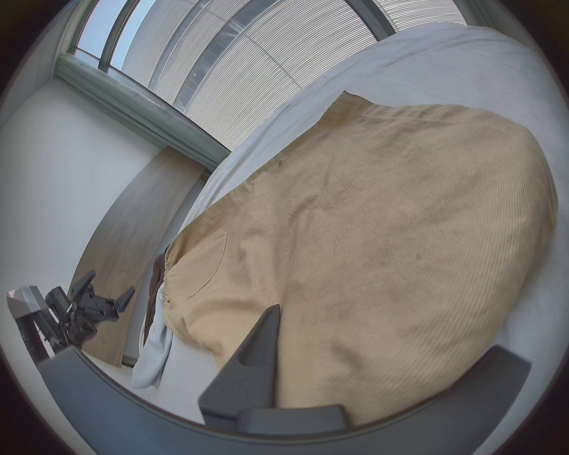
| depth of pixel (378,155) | 3.3 inches |
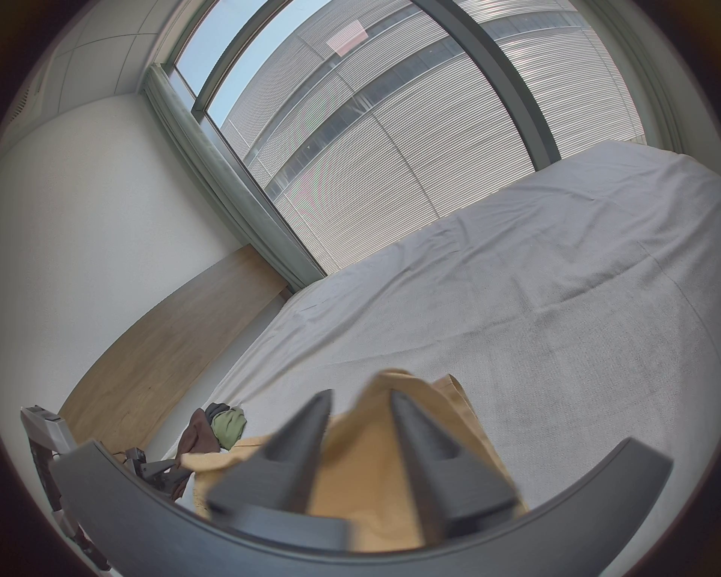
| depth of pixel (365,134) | 31.2 inches |
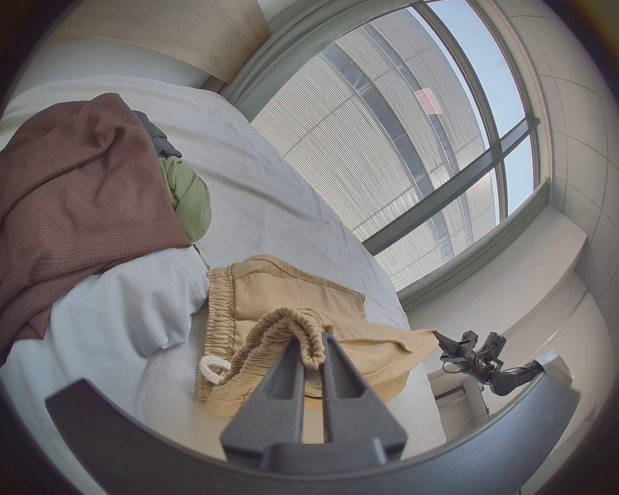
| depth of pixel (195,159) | 10.7 inches |
